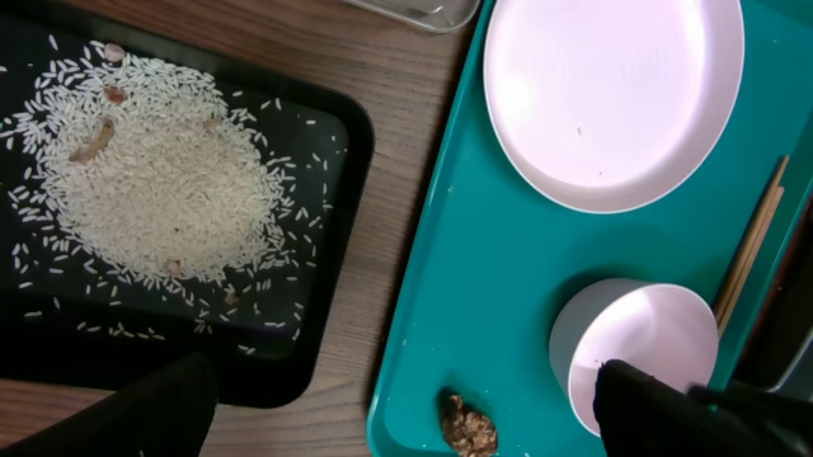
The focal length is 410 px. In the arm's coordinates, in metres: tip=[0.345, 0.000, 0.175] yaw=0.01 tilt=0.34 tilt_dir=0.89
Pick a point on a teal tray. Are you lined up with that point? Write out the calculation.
Teal tray: pixel (510, 251)
Where the gripper would land: (350, 239)
Gap right in the picture ≈ 0.115 m
Gap up in the picture ≈ -0.021 m
Picture right, in the arm's axes = (cos(yaw), sin(yaw)) = (cos(0.01), sin(0.01)) = (1.000, 0.010)
Picture up, in the arm's axes = (-sin(yaw), cos(yaw)) = (-0.010, 1.000)
Move = gap right · picture right + gap up · picture up = 0.115 · (1.000, 0.010) + (-0.021) · (-0.010, 1.000) = (0.115, -0.020) m
New position = tip + move = (0.345, 0.000) + (0.115, -0.020) = (0.460, -0.020) m
Length of the move = √(0.115² + (-0.020)²) = 0.117 m
Lined up (within 0.02 m)? 0.117 ≥ 0.02, so no
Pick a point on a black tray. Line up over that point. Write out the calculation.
Black tray: pixel (52, 354)
Where the gripper would land: (350, 239)
Gap right in the picture ≈ -0.173 m
Gap up in the picture ≈ -0.068 m
Picture right, in the arm's axes = (cos(yaw), sin(yaw)) = (cos(0.01), sin(0.01)) = (1.000, 0.010)
Picture up, in the arm's axes = (-sin(yaw), cos(yaw)) = (-0.010, 1.000)
Move = gap right · picture right + gap up · picture up = -0.173 · (1.000, 0.010) + (-0.068) · (-0.010, 1.000) = (-0.172, -0.070) m
New position = tip + move = (0.345, 0.000) + (-0.172, -0.070) = (0.173, -0.070) m
Length of the move = √((-0.172)² + (-0.070)²) = 0.186 m
Already lined up (within 0.02 m)? 0.186 ≥ 0.02, so no
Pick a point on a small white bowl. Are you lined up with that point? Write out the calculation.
Small white bowl: pixel (639, 323)
Where the gripper would land: (350, 239)
Gap right in the picture ≈ 0.225 m
Gap up in the picture ≈ -0.082 m
Picture right, in the arm's axes = (cos(yaw), sin(yaw)) = (cos(0.01), sin(0.01)) = (1.000, 0.010)
Picture up, in the arm's axes = (-sin(yaw), cos(yaw)) = (-0.010, 1.000)
Move = gap right · picture right + gap up · picture up = 0.225 · (1.000, 0.010) + (-0.082) · (-0.010, 1.000) = (0.226, -0.080) m
New position = tip + move = (0.345, 0.000) + (0.226, -0.080) = (0.571, -0.080) m
Length of the move = √(0.226² + (-0.080)²) = 0.240 m
Lined up (within 0.02 m)? 0.240 ≥ 0.02, so no
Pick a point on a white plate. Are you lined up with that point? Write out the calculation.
White plate: pixel (611, 74)
Where the gripper would land: (350, 239)
Gap right in the picture ≈ 0.179 m
Gap up in the picture ≈ 0.101 m
Picture right, in the arm's axes = (cos(yaw), sin(yaw)) = (cos(0.01), sin(0.01)) = (1.000, 0.010)
Picture up, in the arm's axes = (-sin(yaw), cos(yaw)) = (-0.010, 1.000)
Move = gap right · picture right + gap up · picture up = 0.179 · (1.000, 0.010) + 0.101 · (-0.010, 1.000) = (0.178, 0.103) m
New position = tip + move = (0.345, 0.000) + (0.178, 0.103) = (0.523, 0.103) m
Length of the move = √(0.178² + 0.103²) = 0.206 m
Lined up (within 0.02 m)? 0.206 ≥ 0.02, so no
